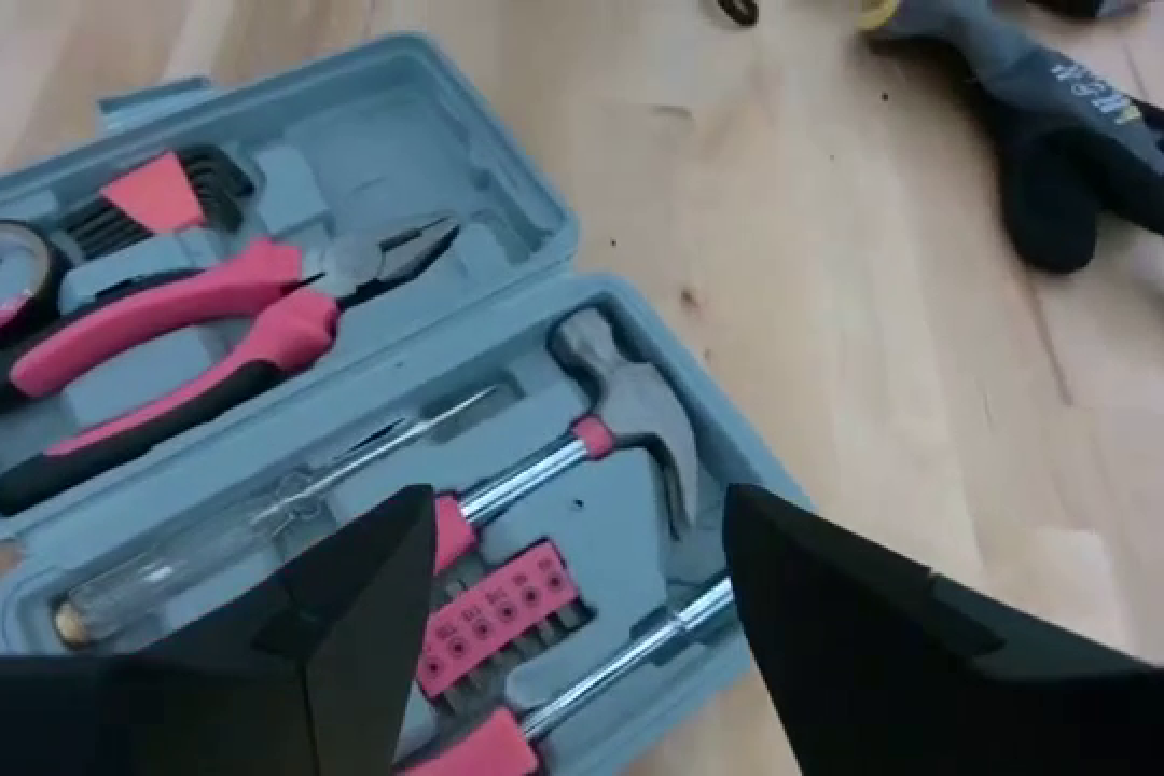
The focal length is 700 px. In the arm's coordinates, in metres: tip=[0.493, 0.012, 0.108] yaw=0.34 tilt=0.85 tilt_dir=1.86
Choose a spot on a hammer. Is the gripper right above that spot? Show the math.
Hammer: at (621, 399)
Where the gripper would land: (535, 613)
Offset right in the image: about 0.026 m
Offset up in the image: about 0.062 m
Image right, in the arm's axes = (cos(yaw), sin(yaw)) = (cos(0.34), sin(0.34)) = (0.943, 0.333)
Image up, in the arm's axes = (-sin(yaw), cos(yaw)) = (-0.333, 0.943)
Move = offset right * image right + offset up * image up = 0.026 * (0.943, 0.333) + 0.062 * (-0.333, 0.943) = (0.004, 0.067) m
New position = tip + move = (0.493, 0.012) + (0.004, 0.067) = (0.497, 0.079) m
Distance to move = sqrt(0.004^2 + 0.067^2) = 0.067 m
Lined up (within 0.02 m)? 0.067 >= 0.02, so no
